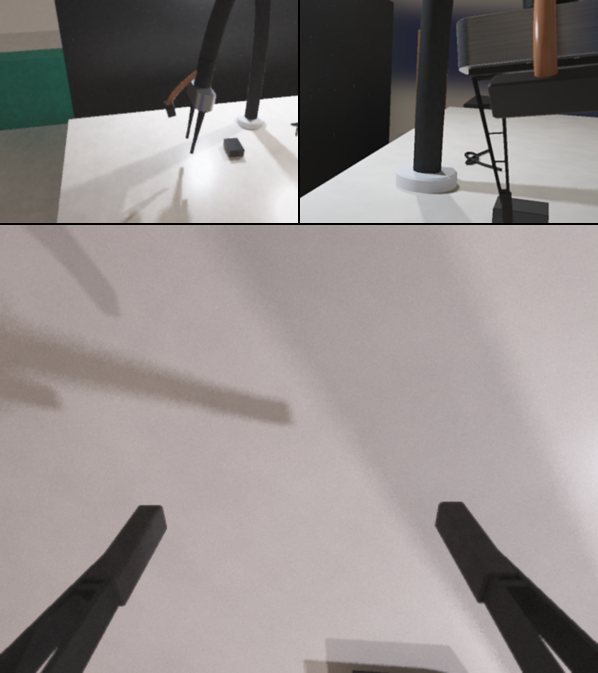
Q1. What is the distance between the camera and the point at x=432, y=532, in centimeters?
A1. approx. 16.1 cm

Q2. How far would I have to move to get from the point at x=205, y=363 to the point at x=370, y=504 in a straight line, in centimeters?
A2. approx. 9.9 cm

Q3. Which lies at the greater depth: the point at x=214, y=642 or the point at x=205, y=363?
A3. the point at x=214, y=642

